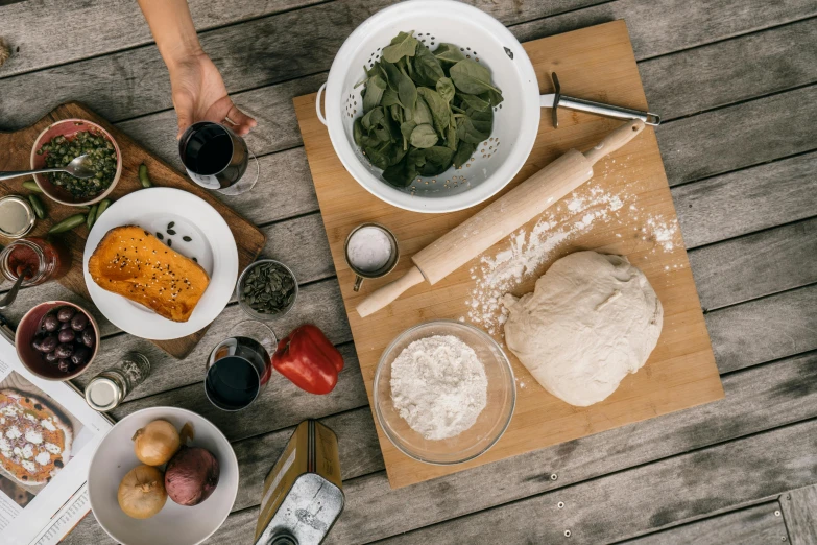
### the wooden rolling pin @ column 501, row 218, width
about 4.5cm

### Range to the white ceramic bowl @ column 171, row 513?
about 78.4cm

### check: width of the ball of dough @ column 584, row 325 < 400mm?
yes

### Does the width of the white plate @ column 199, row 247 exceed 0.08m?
yes

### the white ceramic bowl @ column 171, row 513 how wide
about 20.2cm

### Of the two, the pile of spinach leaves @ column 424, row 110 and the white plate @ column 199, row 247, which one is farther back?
the white plate

